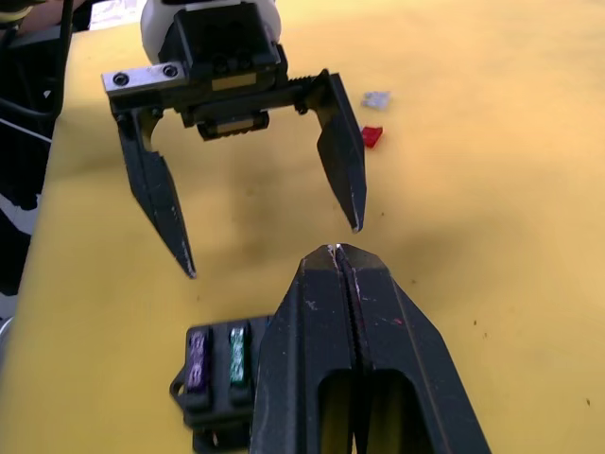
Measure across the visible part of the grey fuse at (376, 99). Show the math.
Actual size: about 1.8 cm
Edges: (364, 96), (388, 102)
Apparent size = sqrt((388 - 364)^2 + (102 - 96)^2) = 25 px
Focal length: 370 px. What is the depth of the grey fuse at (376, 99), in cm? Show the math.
Distance = focal length * actual size / apparent size = 370 * 1.8 / 25 = 26.6 cm
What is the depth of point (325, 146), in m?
0.180
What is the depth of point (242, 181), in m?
0.223
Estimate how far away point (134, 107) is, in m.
0.152
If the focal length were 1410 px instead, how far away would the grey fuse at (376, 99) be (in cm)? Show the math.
Distance = focal length * actual size / apparent size = 1410 * 1.8 / 25 = 101.5 cm
